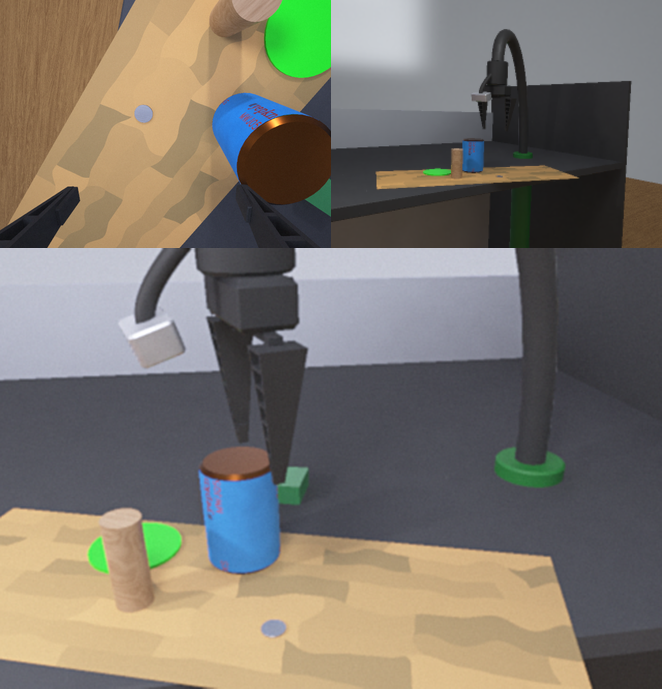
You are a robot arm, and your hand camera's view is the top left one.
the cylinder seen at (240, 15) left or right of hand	right
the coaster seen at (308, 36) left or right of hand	right
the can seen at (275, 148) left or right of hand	right
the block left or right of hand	right
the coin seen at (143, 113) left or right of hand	left
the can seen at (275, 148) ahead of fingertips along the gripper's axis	38 millimeters
